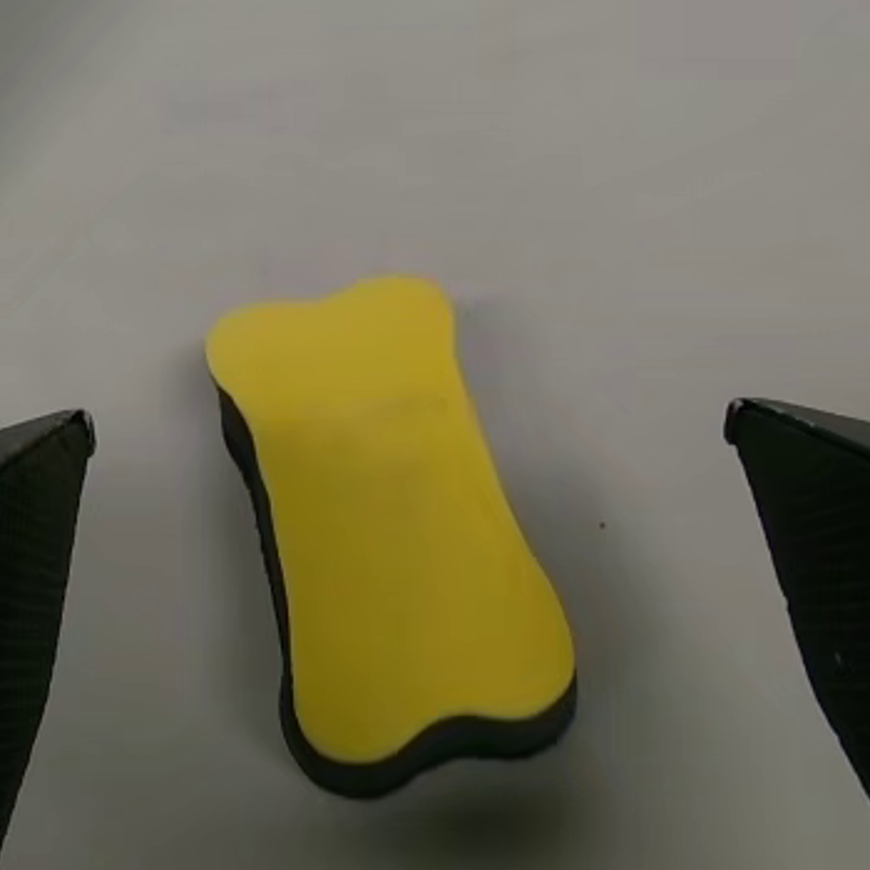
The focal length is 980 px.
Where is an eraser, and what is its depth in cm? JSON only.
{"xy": [379, 520], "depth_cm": 12.8}
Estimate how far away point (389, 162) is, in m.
0.187
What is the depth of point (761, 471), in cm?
9.8
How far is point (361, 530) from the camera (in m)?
0.128
